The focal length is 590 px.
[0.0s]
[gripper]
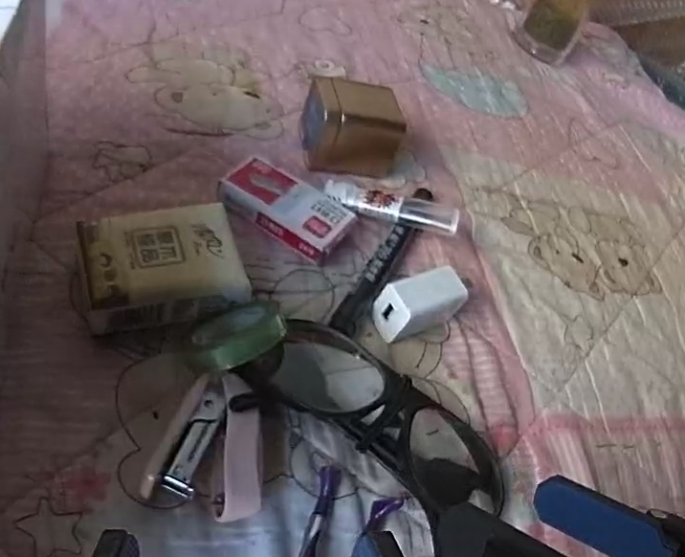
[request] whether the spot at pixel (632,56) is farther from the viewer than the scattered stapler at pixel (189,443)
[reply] yes
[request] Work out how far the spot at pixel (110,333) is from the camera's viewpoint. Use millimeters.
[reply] 256 mm
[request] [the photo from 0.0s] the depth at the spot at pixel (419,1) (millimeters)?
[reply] 609 mm
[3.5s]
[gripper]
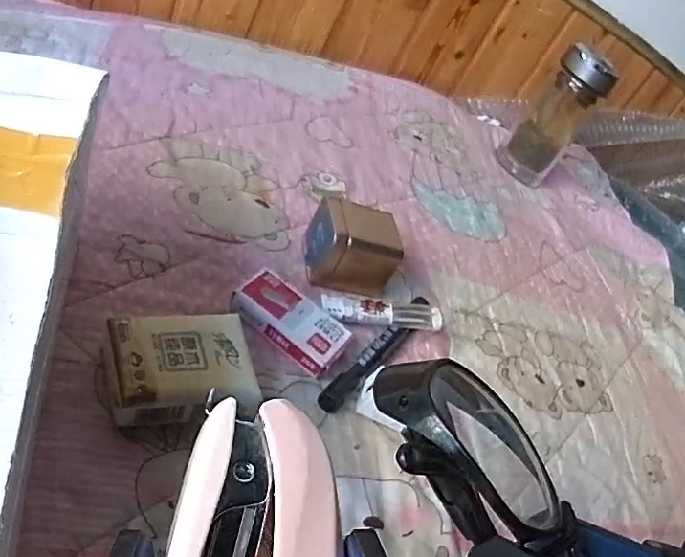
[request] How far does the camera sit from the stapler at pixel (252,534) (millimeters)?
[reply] 105 mm
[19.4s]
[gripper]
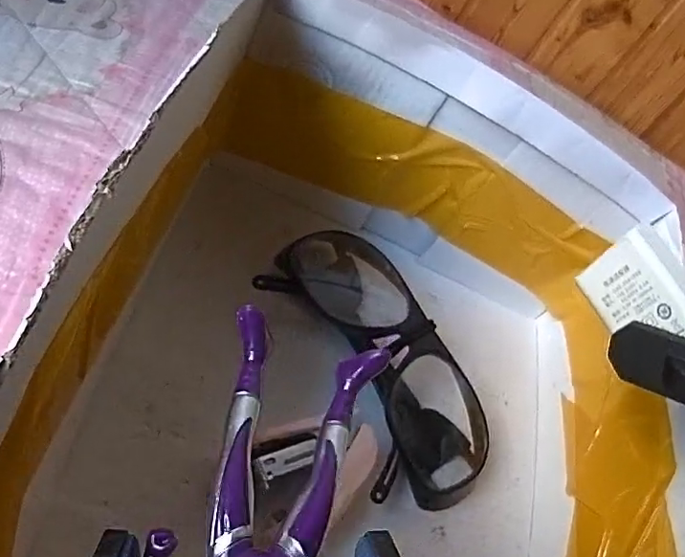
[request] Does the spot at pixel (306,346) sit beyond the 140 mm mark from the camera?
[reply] yes
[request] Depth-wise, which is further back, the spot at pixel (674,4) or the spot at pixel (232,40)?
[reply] the spot at pixel (674,4)
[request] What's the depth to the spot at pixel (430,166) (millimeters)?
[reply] 291 mm
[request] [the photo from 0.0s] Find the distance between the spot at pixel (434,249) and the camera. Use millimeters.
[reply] 359 mm
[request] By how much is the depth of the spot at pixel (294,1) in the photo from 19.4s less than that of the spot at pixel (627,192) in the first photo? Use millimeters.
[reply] 270 mm
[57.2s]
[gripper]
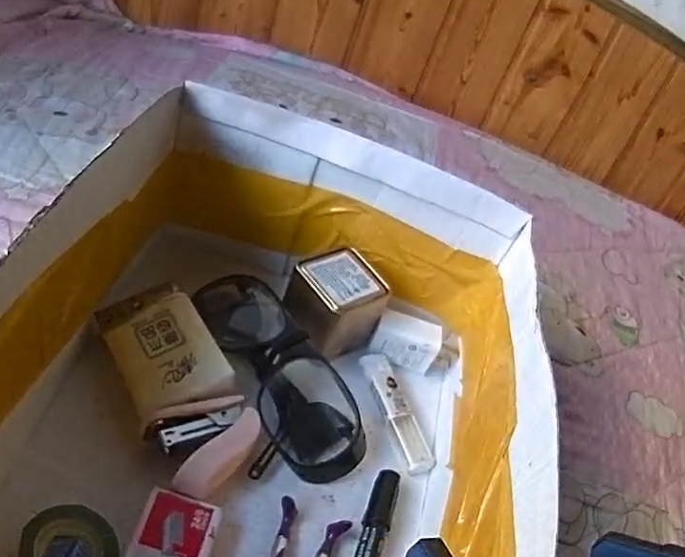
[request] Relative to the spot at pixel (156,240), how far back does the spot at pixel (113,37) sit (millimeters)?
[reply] 236 mm
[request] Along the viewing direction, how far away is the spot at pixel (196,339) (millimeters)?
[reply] 316 mm
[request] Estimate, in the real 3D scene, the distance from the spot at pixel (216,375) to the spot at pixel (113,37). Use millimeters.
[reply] 510 mm
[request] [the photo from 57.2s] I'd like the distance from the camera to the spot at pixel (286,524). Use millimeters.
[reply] 278 mm
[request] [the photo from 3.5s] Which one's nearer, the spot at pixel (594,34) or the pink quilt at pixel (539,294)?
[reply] the pink quilt at pixel (539,294)
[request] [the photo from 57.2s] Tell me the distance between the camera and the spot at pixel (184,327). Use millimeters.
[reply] 319 mm
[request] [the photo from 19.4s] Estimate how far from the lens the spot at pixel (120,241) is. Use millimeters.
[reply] 153 mm
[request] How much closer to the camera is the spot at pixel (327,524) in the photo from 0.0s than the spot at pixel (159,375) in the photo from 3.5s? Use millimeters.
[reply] 41 mm
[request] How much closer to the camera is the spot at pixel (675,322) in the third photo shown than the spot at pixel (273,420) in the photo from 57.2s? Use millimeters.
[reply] 151 mm
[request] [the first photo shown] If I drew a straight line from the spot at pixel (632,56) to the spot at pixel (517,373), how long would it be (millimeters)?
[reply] 646 mm
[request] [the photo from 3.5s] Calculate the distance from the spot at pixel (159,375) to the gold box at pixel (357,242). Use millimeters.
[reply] 165 mm
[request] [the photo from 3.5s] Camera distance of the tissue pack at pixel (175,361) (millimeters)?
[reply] 285 mm
